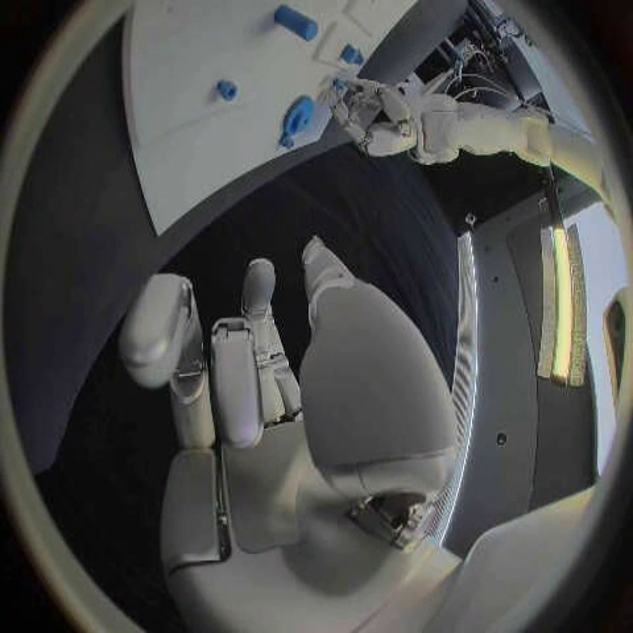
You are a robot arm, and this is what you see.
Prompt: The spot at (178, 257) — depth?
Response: 23.7 centimeters.

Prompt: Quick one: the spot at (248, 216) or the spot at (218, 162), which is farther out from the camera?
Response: The spot at (248, 216).

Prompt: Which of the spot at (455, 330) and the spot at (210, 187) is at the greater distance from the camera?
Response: The spot at (455, 330).

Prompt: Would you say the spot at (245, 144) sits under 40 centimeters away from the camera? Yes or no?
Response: Yes.

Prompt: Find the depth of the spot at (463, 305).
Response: 186.1 centimeters.

